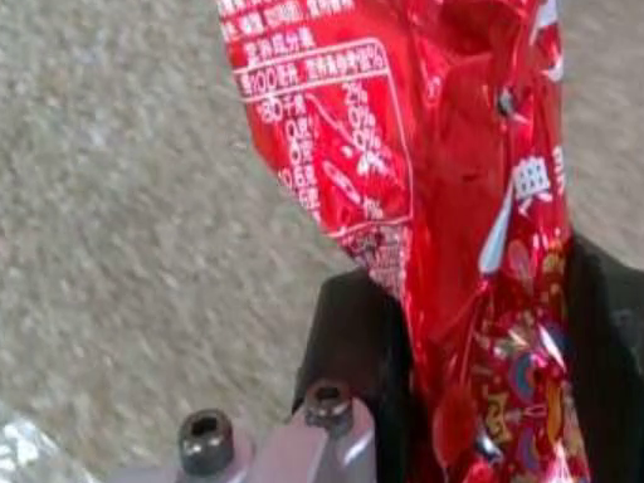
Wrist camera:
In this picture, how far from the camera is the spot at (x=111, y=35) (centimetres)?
The depth is 18.2 centimetres.
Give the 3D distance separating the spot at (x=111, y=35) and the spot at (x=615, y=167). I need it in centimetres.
14.7 centimetres
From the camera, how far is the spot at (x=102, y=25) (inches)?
About 7.2 inches from the camera.
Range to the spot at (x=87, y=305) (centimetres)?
Approximately 18.2 centimetres.
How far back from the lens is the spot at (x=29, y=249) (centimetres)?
I'd estimate 18.3 centimetres.
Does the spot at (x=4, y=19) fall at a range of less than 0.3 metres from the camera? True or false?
true
